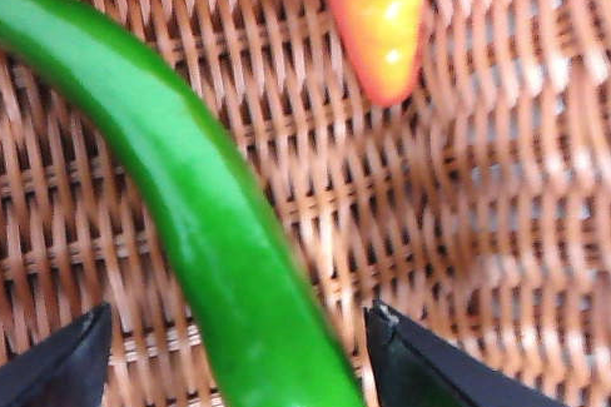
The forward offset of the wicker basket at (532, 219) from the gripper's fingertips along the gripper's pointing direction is 0.6 cm.
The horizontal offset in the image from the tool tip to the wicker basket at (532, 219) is 6.7 cm right.
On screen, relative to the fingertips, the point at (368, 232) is higher.
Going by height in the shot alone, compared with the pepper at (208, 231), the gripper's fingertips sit lower.
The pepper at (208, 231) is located 2.9 cm from the end effector's fingertips.
